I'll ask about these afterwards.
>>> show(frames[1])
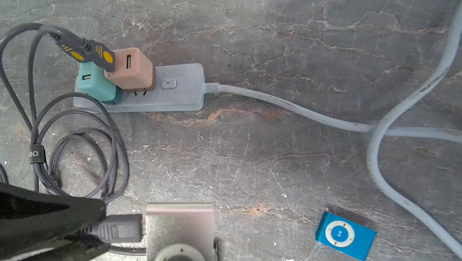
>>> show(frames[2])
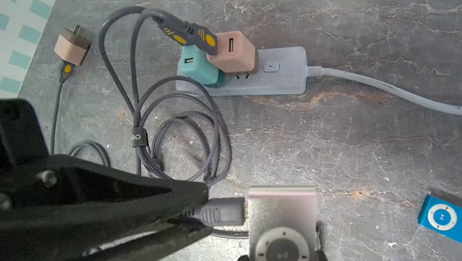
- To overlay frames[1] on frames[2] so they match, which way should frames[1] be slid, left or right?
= right
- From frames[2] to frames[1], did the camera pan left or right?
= right
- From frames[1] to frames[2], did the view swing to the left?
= yes
